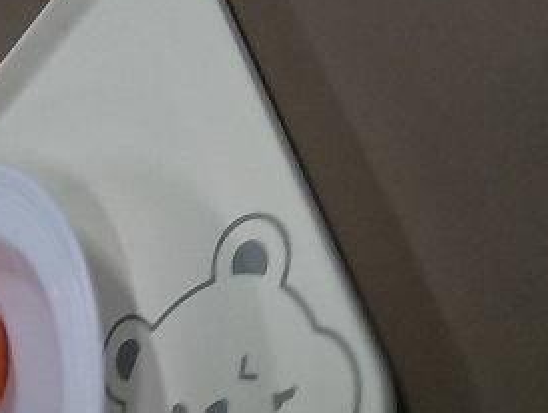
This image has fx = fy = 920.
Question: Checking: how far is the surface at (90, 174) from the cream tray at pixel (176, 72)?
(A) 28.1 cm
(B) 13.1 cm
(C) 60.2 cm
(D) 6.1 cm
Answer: D

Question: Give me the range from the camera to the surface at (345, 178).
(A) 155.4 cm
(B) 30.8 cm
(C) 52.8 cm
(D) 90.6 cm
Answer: B

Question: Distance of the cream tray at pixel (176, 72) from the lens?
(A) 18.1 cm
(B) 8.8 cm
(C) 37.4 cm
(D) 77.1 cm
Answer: C

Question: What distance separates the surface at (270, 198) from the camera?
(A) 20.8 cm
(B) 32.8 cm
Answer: B

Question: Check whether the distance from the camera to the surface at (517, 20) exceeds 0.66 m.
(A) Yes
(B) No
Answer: B

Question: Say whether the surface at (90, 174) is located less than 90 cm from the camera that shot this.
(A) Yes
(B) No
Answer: A

